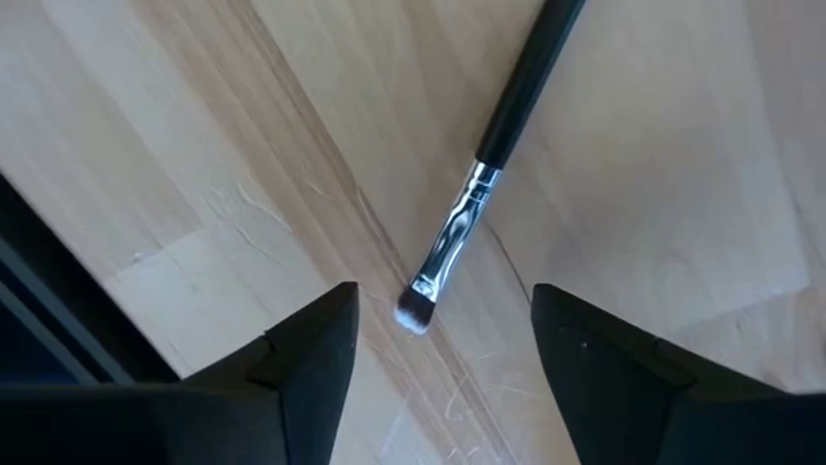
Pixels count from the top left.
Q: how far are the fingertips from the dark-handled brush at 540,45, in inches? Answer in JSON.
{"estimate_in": 2.5}
